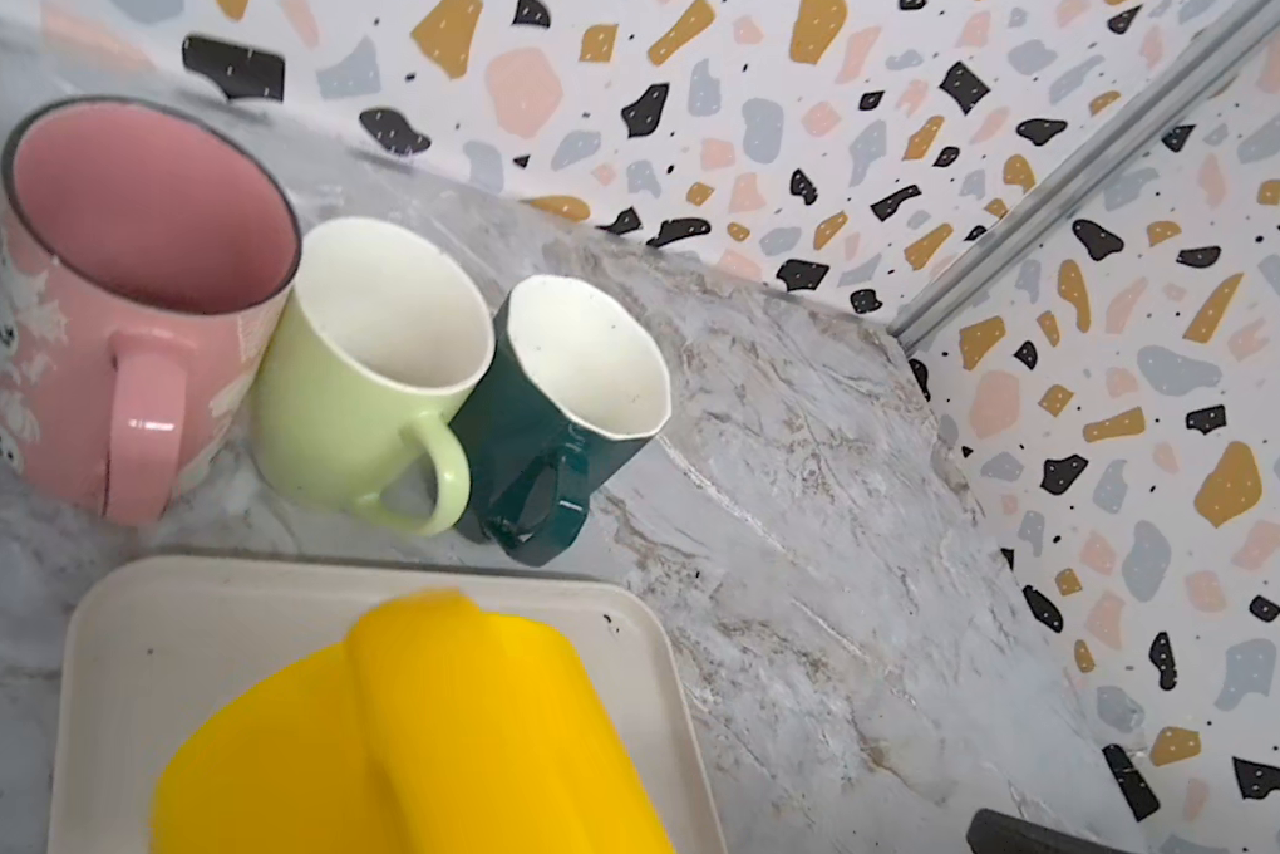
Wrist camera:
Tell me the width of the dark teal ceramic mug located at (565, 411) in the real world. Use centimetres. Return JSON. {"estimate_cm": 7.1}
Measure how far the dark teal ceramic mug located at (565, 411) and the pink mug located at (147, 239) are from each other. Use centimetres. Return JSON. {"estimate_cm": 16.8}
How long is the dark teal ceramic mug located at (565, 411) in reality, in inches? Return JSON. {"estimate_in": 4.7}
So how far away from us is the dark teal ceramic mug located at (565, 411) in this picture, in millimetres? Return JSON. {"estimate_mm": 337}
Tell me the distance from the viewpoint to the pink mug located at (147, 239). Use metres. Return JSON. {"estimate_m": 0.318}
